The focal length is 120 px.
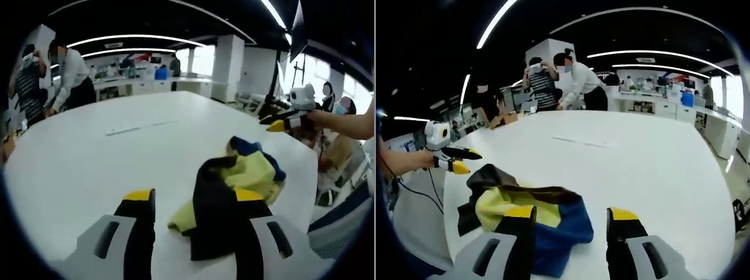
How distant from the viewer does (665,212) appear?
162mm

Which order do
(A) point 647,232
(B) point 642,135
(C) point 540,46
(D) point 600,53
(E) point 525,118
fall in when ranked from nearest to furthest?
1. (A) point 647,232
2. (B) point 642,135
3. (E) point 525,118
4. (C) point 540,46
5. (D) point 600,53

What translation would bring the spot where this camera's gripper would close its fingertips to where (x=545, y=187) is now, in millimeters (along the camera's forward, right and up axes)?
(91, -55, -14)

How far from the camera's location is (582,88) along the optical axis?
1.271 m

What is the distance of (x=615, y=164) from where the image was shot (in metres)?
0.332

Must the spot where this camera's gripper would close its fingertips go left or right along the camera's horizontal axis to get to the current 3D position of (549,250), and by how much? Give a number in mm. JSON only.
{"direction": "left", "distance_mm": 39}

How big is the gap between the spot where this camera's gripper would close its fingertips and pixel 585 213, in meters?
0.071

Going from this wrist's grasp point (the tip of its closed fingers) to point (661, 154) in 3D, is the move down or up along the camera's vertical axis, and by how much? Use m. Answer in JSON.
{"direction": "up", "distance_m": 0.043}

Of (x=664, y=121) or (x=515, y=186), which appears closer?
(x=515, y=186)

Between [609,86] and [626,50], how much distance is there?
9.781 ft

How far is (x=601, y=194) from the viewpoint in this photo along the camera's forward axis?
0.244 meters

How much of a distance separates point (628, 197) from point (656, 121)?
64.3 centimetres

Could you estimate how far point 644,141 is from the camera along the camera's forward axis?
0.422 meters

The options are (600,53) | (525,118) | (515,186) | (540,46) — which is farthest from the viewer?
(600,53)

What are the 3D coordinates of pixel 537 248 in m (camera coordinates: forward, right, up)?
(0.127, -0.043, -0.135)

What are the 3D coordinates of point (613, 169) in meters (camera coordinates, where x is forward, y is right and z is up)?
(0.311, 0.117, -0.052)

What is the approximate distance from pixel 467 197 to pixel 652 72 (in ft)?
21.707

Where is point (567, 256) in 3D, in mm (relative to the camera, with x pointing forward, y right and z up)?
(134, -3, -157)

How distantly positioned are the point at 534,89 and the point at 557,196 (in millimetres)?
1643

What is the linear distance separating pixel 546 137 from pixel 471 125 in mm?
5273

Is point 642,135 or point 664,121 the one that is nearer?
point 642,135

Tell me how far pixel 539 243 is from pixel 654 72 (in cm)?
652.7

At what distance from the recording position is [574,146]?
0.469 m

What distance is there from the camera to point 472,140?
3.018 feet

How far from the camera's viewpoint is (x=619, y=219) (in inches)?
3.12

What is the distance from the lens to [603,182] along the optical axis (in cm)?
27.8

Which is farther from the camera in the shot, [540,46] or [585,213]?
[540,46]
